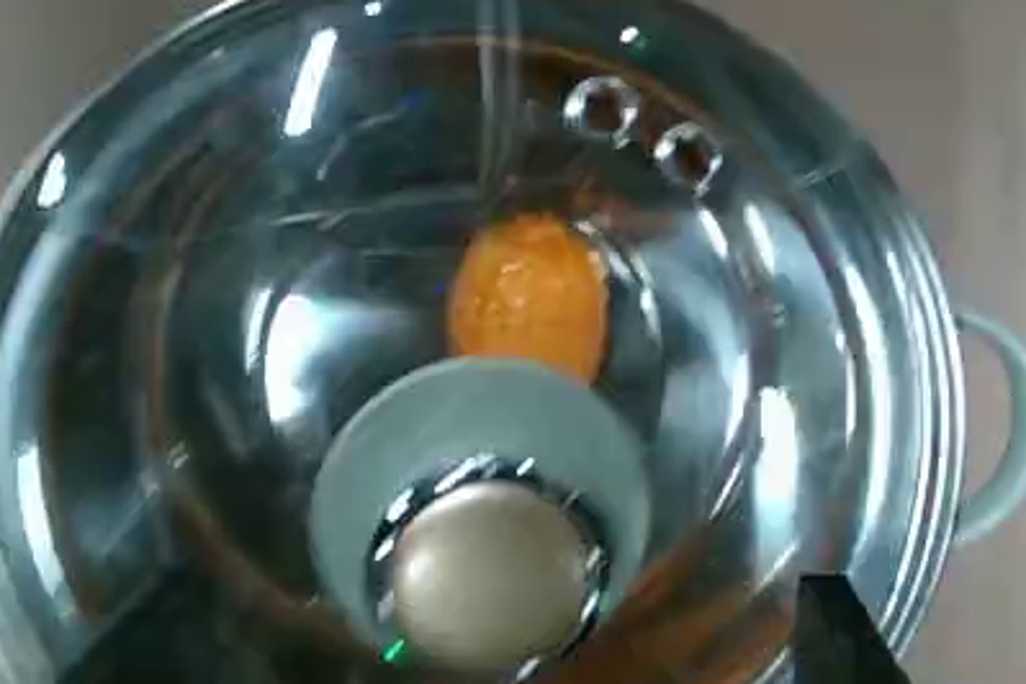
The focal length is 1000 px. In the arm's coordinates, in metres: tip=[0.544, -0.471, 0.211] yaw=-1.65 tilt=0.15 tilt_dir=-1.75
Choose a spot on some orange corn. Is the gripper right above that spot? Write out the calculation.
Orange corn: at (525, 294)
Where the gripper would land: (505, 565)
Error right in the picture ≈ 0.015 m
Error up in the picture ≈ 0.024 m
Picture right, in the arm's axes = (cos(yaw), sin(yaw)) = (cos(-1.65), sin(-1.65)) = (-0.079, -0.997)
Picture up, in the arm's axes = (-sin(yaw), cos(yaw)) = (0.997, -0.079)
Move = error right × picture right + error up × picture up = 0.015 × (-0.079, -0.997) + 0.024 × (0.997, -0.079) = (0.023, -0.017) m
New position = tip + move = (0.544, -0.471) + (0.023, -0.017) = (0.567, -0.488) m
Length of the move = √(0.023² + (-0.017)²) = 0.029 m
Lined up (within 0.02 m)? 0.029 ≥ 0.02, so no
